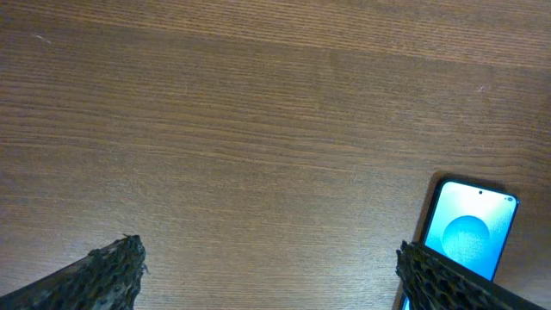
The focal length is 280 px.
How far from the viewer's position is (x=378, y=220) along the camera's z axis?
261 millimetres

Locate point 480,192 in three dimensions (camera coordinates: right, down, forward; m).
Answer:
(0.189, 0.034, 0.255)

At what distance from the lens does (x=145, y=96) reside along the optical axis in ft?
0.781

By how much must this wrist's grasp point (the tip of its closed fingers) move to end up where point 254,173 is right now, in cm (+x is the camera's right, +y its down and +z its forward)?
(-1.8, -1.8, 15.5)

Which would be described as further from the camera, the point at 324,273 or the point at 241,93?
the point at 324,273

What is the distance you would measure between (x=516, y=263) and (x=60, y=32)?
46.7 cm

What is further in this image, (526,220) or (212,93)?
(526,220)

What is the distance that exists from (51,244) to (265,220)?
0.630ft

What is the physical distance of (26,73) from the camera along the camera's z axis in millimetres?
231

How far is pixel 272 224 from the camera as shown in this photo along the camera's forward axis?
0.839 feet

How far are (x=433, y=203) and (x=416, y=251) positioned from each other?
0.654ft

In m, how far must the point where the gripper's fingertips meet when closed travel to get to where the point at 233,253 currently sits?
0.175

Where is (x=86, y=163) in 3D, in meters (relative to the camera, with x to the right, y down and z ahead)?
(-0.165, 0.007, 0.241)

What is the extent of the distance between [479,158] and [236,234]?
0.779ft

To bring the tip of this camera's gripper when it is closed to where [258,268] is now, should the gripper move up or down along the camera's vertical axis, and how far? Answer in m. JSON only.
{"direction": "down", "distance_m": 0.071}

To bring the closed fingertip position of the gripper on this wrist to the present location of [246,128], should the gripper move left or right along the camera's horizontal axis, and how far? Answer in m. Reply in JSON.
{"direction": "left", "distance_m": 0.025}

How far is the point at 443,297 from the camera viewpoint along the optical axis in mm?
75

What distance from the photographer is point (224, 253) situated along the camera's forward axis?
0.840ft

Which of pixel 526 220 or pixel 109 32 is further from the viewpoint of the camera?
pixel 526 220

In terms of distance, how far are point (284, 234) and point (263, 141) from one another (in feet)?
0.287

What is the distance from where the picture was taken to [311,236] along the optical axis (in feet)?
0.850

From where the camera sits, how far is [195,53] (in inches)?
9.32

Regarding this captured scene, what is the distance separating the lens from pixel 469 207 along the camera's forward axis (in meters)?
0.256

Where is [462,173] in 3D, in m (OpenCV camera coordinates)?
(0.176, 0.017, 0.261)

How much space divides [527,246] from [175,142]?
0.351 metres
